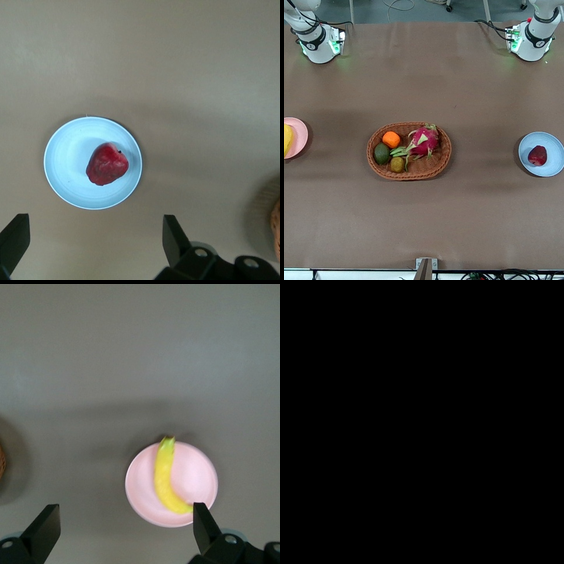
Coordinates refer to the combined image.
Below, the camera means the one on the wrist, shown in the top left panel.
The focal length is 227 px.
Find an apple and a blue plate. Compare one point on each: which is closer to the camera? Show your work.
Apple: pixel (107, 164), depth ≈ 38.4 cm
Blue plate: pixel (65, 168), depth ≈ 48.2 cm
Comparison: 38.4 < 48.2
Closer to the camera: apple
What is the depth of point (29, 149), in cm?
47.6
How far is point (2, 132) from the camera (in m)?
0.467
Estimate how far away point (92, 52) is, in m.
0.426
